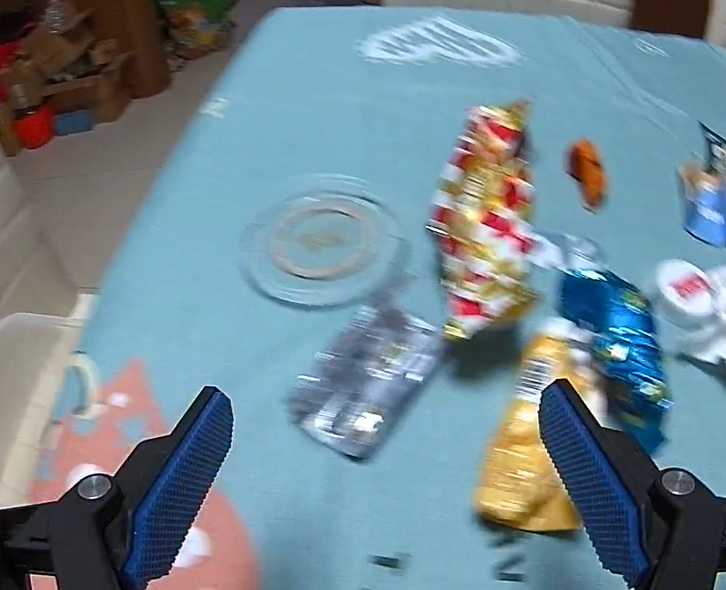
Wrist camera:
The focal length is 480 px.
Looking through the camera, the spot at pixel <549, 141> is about 31cm away.
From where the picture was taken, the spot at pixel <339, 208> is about 27cm away.
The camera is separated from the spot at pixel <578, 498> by 9cm.
